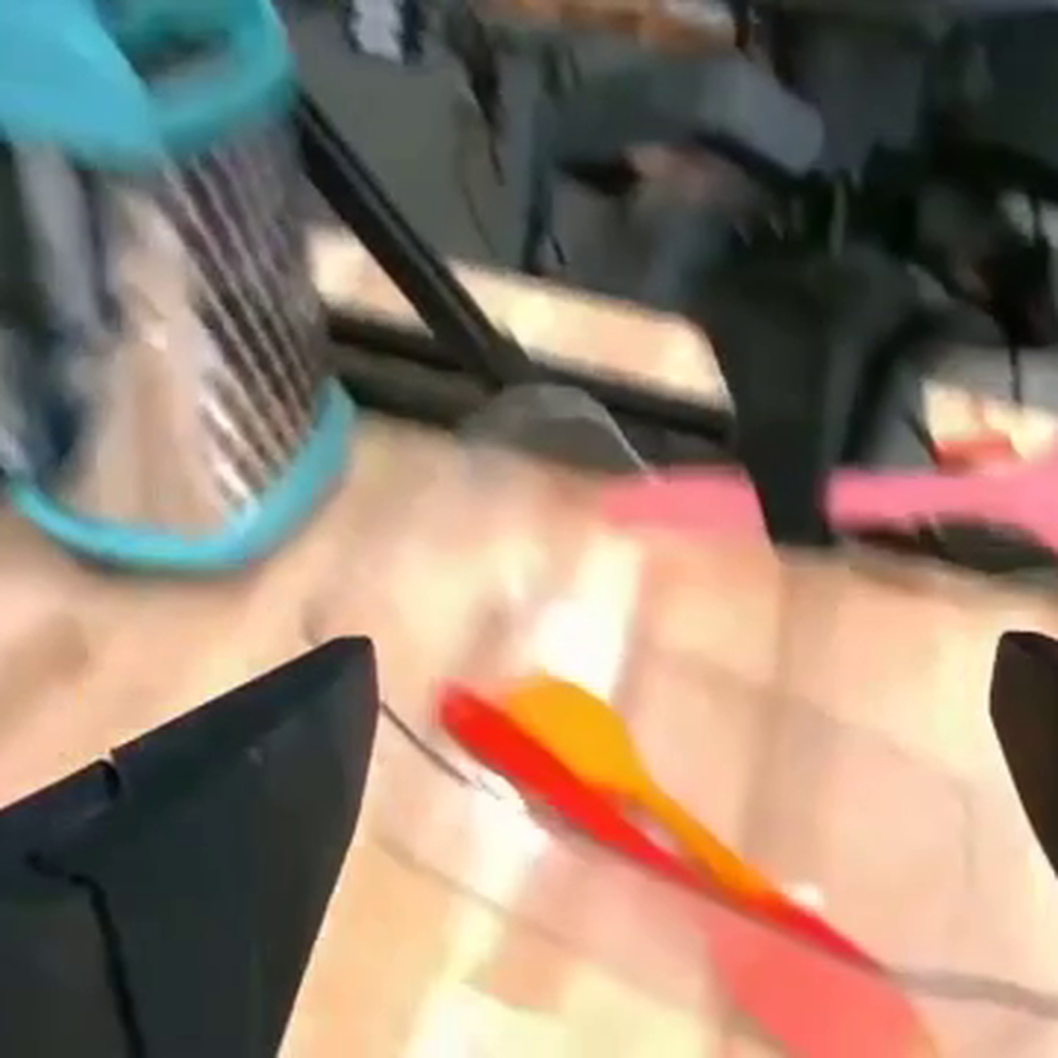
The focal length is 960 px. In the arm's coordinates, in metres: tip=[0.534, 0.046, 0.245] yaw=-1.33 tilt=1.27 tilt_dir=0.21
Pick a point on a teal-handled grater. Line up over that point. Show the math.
Teal-handled grater: pixel (124, 101)
Going straight down, the gripper lands: below the picture
Offset right in the picture ~ -0.169 m
Offset up in the picture ~ 0.248 m
Picture right, in the arm's axes = (cos(yaw), sin(yaw)) = (cos(-1.33), sin(-1.33)) = (0.238, -0.971)
Picture up, in the arm's axes = (-sin(yaw), cos(yaw)) = (0.971, 0.238)
Move = offset right * picture right + offset up * picture up = -0.169 * (0.238, -0.971) + 0.248 * (0.971, 0.238) = (0.201, 0.223) m
Goal = tip + move = (0.534, 0.046) + (0.201, 0.223) = (0.735, 0.269) m
Length of the move = sqrt(0.201**2 + 0.223**2) = 0.300 m
Lined up to begin with (within 0.02 m)? 0.300 >= 0.02, so no
